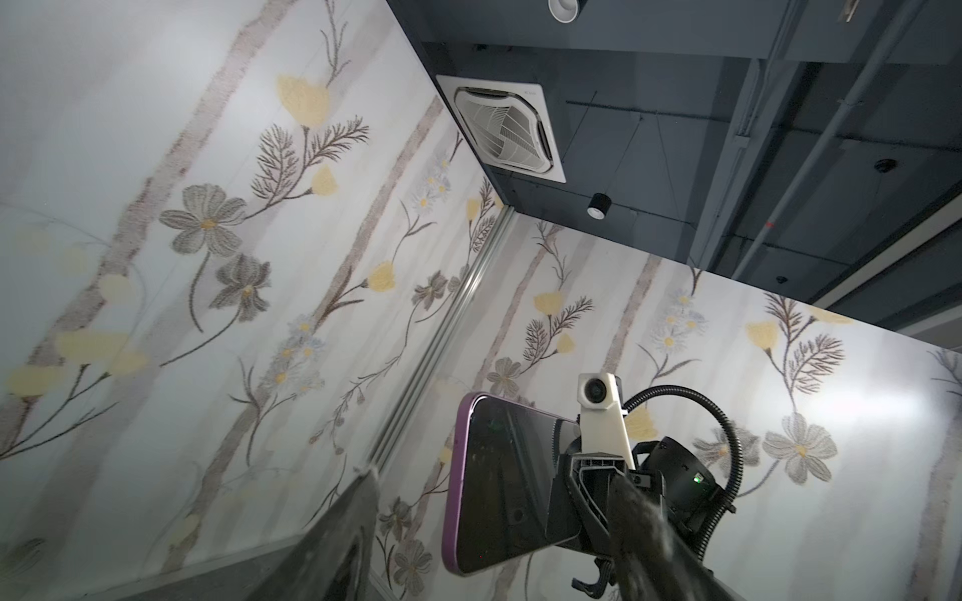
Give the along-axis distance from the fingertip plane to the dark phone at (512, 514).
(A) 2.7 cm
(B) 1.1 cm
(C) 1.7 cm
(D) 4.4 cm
(D) 4.4 cm
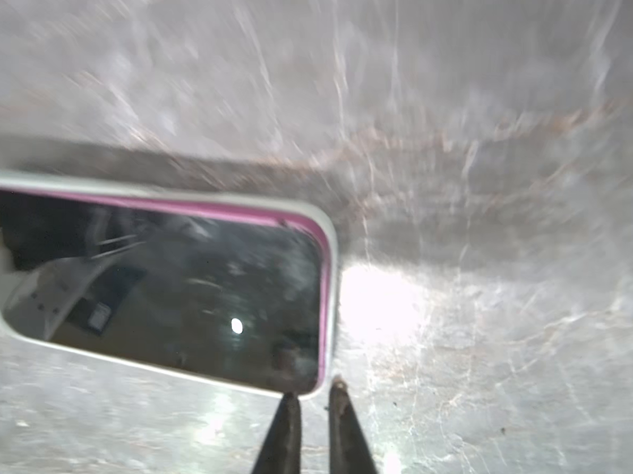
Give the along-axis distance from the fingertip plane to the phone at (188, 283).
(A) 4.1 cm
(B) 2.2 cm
(A) 4.1 cm
